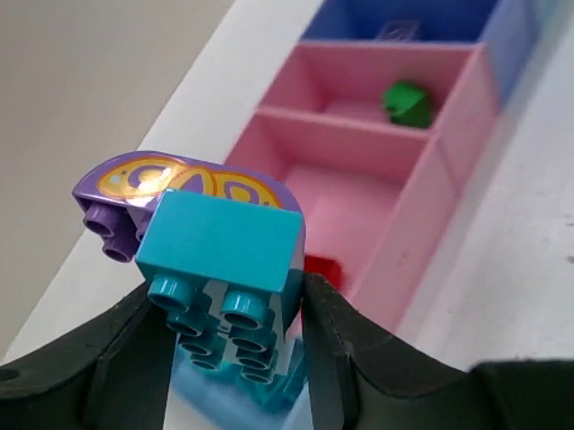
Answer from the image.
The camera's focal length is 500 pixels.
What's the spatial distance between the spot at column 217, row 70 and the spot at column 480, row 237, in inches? It comes to 15.8 in.
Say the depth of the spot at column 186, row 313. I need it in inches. The spot at column 186, row 313 sits about 4.4 in away.
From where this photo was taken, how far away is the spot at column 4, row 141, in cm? Looks like 49.2 cm.
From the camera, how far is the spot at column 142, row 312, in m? It's roughly 0.107 m from the lens.
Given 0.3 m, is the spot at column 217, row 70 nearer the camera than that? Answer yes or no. no
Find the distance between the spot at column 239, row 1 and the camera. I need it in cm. Maybe 68.3 cm.
